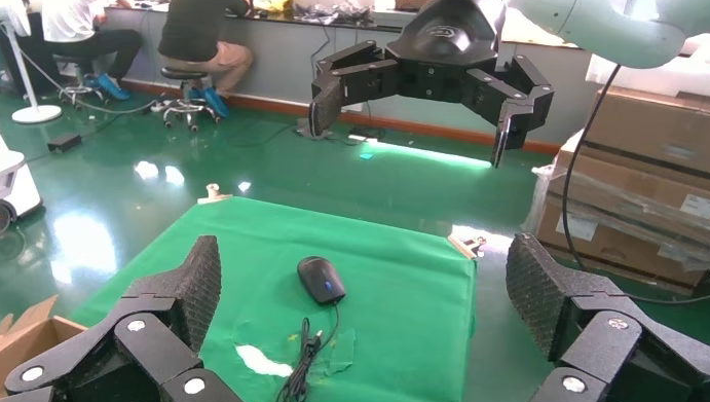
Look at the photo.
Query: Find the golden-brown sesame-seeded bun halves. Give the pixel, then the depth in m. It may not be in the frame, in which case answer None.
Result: None
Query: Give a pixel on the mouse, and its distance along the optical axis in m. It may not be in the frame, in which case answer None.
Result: [320, 279], 0.7 m
